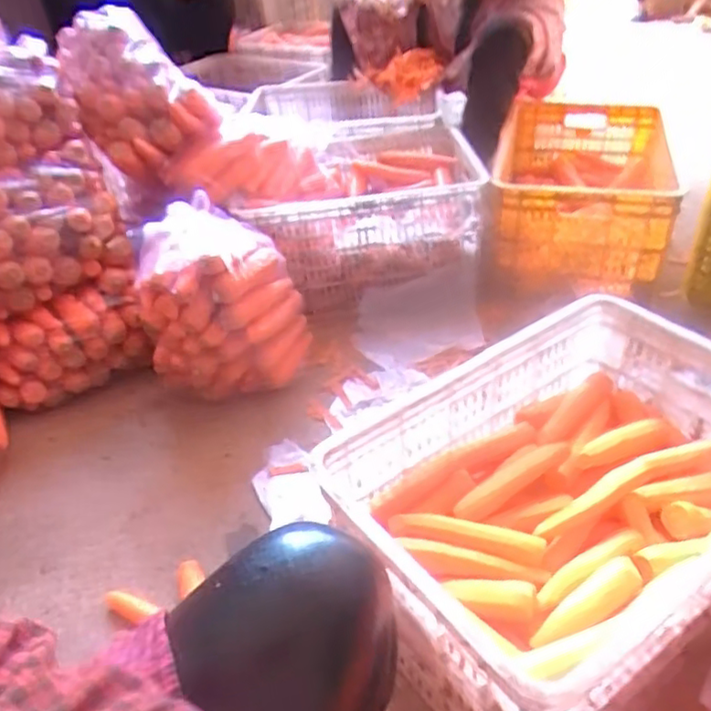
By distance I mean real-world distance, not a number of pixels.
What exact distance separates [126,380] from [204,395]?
16.8 cm

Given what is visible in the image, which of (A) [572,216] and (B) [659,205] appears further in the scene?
(A) [572,216]

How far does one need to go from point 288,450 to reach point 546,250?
2.372 ft

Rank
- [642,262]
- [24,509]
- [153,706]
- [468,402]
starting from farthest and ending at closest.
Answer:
[642,262], [24,509], [468,402], [153,706]

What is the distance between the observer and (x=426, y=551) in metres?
0.726

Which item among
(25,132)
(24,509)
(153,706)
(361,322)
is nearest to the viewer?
(153,706)

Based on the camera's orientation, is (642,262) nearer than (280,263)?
No

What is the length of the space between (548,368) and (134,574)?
2.194 ft

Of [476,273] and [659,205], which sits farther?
[476,273]

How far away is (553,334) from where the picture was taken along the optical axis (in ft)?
3.010

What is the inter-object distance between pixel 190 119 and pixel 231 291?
0.421m

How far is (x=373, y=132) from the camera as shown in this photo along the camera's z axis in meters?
1.672

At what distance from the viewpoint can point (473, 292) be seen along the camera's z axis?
4.825ft

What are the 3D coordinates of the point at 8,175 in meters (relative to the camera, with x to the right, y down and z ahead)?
(-0.597, -0.311, 1.118)

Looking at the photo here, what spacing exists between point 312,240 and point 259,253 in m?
0.190

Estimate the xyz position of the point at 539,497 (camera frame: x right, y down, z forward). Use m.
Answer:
(0.231, 0.178, 0.814)

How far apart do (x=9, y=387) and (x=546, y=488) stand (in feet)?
3.039

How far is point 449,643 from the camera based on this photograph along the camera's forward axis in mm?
633

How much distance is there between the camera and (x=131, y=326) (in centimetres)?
120.4

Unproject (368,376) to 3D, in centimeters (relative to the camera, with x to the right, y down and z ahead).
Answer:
(2.6, 4.0, 126.5)

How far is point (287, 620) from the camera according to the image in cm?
43.8

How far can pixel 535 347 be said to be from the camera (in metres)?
0.903

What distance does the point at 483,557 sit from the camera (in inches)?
28.75
